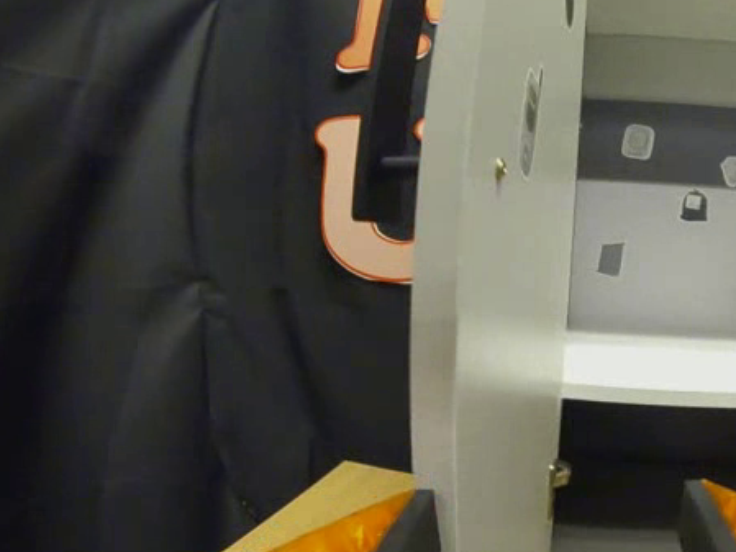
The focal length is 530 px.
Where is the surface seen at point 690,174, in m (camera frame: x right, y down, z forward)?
(0.407, -0.152, 0.567)

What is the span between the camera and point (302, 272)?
3.277 ft

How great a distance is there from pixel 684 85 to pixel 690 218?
0.210m

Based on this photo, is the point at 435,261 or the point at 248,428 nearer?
the point at 435,261

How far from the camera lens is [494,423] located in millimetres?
195

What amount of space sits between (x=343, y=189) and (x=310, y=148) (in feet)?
0.415

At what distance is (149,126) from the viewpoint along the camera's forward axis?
968mm

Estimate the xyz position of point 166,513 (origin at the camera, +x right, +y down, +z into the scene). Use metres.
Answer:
(-0.439, 0.504, 0.884)

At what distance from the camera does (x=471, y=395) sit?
0.542 feet

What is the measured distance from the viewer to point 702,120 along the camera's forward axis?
0.553m

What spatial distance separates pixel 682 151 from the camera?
1.868 ft

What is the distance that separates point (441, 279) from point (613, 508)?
45.1 centimetres

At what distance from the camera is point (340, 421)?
0.990 metres

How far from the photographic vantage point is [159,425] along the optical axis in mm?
910

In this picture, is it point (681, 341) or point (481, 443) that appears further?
point (681, 341)

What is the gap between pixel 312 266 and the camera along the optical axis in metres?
0.989

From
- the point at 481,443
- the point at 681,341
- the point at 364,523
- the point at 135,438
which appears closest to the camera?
the point at 364,523

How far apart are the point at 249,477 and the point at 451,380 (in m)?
0.954

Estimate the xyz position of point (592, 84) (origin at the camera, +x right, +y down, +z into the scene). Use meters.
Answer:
(0.287, -0.299, 0.617)

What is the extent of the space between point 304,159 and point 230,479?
0.726 meters

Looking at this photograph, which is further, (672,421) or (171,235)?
(171,235)

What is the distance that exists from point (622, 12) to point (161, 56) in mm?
895

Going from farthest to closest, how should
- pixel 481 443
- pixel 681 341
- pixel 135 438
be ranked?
pixel 135 438
pixel 681 341
pixel 481 443
